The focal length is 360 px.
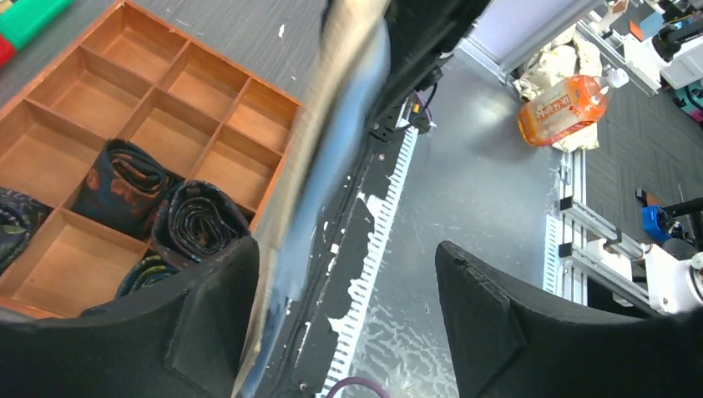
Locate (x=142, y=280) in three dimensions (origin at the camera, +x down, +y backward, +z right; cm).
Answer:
(7.8, -34.0, -19.9)

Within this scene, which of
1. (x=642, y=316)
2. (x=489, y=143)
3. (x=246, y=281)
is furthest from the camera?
(x=642, y=316)

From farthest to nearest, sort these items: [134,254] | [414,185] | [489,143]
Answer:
[489,143] → [414,185] → [134,254]

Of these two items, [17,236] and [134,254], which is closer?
[17,236]

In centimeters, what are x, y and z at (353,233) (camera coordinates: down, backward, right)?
(4.9, -51.7, 0.3)

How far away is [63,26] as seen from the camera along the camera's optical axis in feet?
1.409

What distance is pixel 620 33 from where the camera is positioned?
125.2cm

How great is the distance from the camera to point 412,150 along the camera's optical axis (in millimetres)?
627

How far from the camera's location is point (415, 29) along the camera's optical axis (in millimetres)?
117

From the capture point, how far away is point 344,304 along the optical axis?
1.553 ft

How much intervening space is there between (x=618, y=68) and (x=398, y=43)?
4.628 ft

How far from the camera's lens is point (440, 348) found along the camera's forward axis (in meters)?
0.520

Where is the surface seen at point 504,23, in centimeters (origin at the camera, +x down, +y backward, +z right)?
(-37.8, -77.6, 33.1)

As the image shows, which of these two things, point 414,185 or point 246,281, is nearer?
point 246,281

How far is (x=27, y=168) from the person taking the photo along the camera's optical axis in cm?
36.5

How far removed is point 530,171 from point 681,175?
11.973 feet

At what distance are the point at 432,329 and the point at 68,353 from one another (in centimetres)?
52.9

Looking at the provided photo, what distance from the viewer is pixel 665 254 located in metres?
0.808

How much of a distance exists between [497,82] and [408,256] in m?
0.514

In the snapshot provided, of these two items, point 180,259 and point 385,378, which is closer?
point 180,259

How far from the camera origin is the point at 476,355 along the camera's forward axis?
10.0 cm

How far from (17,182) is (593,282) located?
964mm

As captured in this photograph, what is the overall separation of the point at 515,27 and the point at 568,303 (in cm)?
85.4
